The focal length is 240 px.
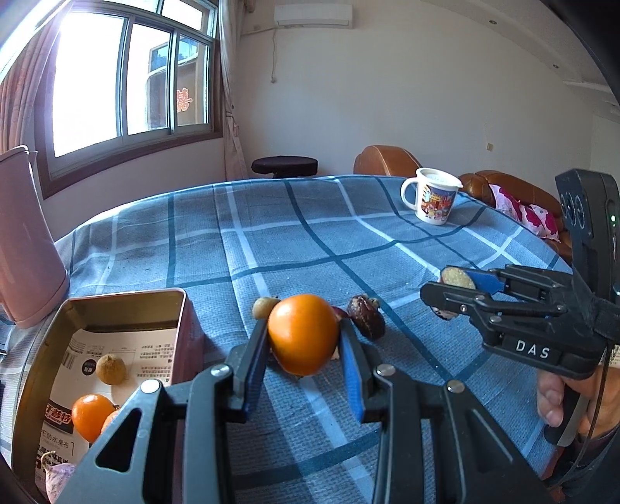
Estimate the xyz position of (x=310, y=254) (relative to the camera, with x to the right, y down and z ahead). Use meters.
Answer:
(0.010, -0.015, 0.310)

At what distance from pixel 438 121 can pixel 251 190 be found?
2529mm

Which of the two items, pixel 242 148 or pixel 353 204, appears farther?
pixel 242 148

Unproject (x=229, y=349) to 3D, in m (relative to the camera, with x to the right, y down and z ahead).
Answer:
(-0.061, 0.069, 0.180)

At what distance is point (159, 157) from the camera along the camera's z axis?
3.988 feet

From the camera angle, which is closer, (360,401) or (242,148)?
(360,401)

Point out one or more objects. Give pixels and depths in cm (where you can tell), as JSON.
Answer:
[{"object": "longan", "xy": [111, 369], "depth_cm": 12.5}, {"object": "blue plaid tablecloth", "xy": [271, 240], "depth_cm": 33.1}, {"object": "orange", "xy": [92, 417]}, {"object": "tin box", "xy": [43, 349]}]

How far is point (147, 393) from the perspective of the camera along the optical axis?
5.8 cm

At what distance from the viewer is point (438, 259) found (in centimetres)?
30.9

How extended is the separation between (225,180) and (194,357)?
2.352 m

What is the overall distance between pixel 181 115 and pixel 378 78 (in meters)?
1.878

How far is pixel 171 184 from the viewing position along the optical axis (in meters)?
1.413

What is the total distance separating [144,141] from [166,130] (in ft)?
0.915

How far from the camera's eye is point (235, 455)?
0.107 meters

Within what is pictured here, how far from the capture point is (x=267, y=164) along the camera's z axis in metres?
1.888

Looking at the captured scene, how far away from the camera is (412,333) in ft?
0.649

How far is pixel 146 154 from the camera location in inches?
42.72

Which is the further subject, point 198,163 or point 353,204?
point 198,163
